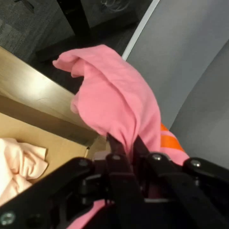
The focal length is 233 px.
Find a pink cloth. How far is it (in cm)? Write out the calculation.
Location: (110, 95)
Opposite edges: (98, 133), (147, 83)
Span in pixels = √((147 - 98)² + (133 - 83)²) = 70 px
Physical span ≈ 5.3 cm
Distance from the camera = focal length · physical span / span in pixels = 233 · 5.3 / 70 = 17.6 cm
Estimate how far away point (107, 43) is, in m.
1.39
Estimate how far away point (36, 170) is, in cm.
41.3
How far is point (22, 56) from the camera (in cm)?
147.6
